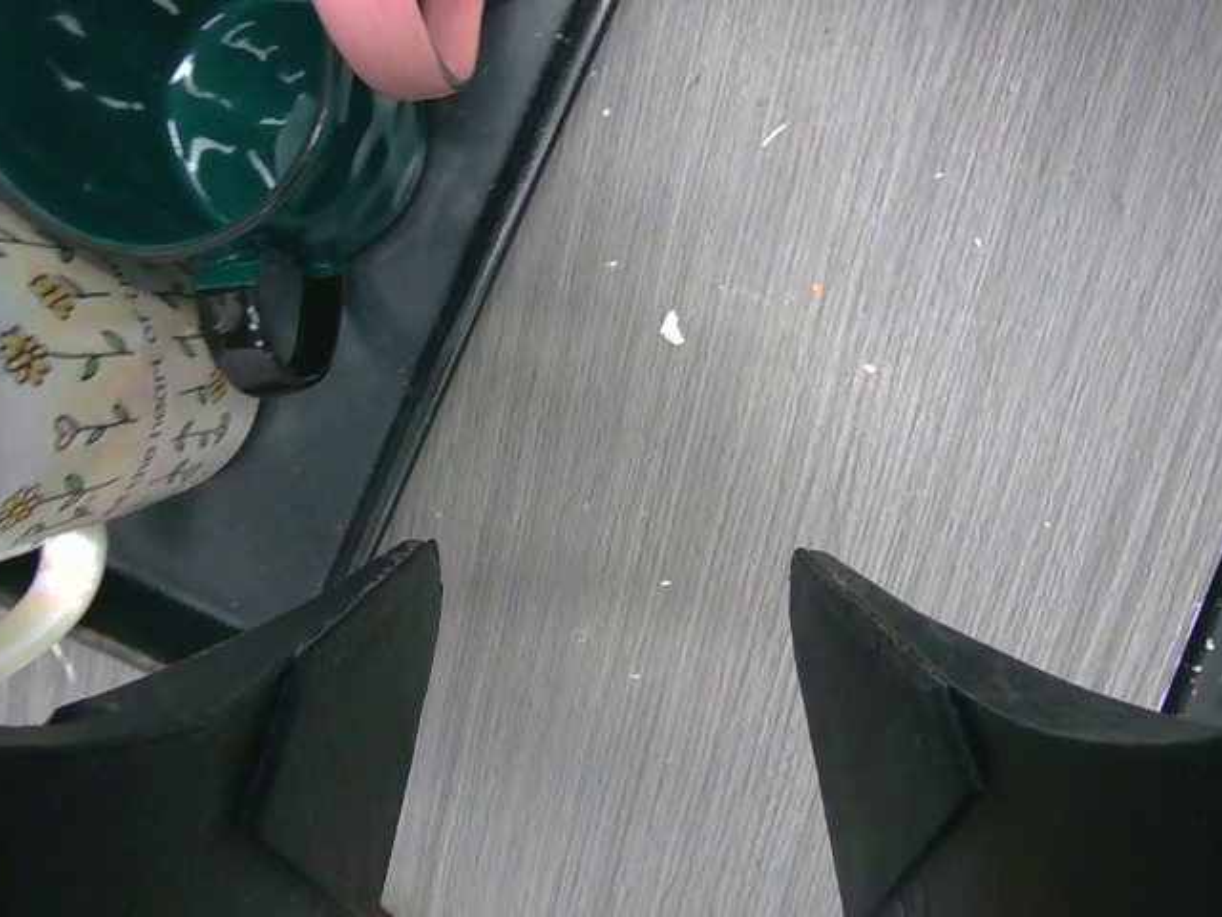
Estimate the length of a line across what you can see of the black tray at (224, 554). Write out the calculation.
Real span ≈ 22.5 cm
Edge pixels: (154, 660), (587, 68)
Span in the image = √((587 - 154)² + (660 - 68)²) = 733 px
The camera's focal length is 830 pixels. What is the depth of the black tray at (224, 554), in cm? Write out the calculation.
Depth = focal length · real span / span in the image = 830 · 22.5 / 733 = 25.5 cm
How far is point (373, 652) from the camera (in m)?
0.112
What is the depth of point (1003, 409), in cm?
26.1
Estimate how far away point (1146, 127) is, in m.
0.244
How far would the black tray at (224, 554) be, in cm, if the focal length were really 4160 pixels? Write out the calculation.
Depth = focal length · real span / span in the image = 4160 · 22.5 / 733 = 127.7 cm
